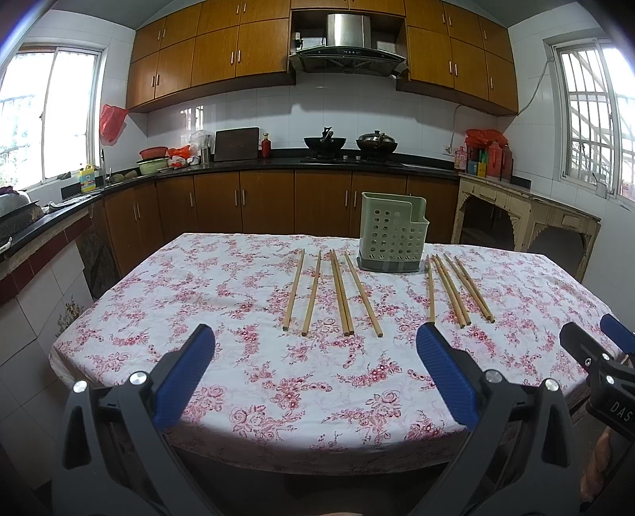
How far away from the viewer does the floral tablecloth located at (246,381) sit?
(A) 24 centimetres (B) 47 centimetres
(A)
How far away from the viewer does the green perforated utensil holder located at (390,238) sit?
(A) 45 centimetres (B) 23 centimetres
(A)
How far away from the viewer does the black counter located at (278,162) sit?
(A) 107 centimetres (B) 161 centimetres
(B)
